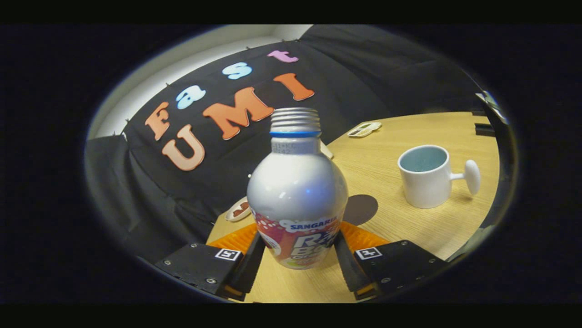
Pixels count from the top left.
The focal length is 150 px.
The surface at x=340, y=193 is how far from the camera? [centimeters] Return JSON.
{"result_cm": 8.3}
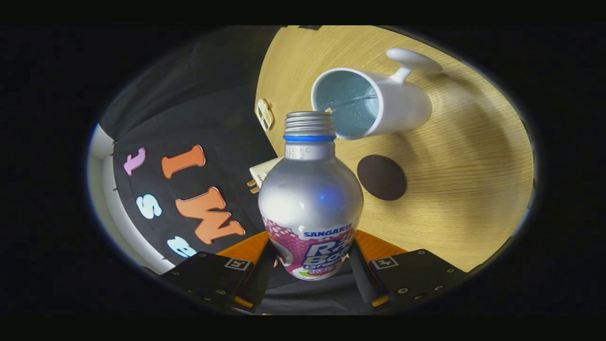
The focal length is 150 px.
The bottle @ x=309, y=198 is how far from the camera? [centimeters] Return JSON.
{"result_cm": 7.3}
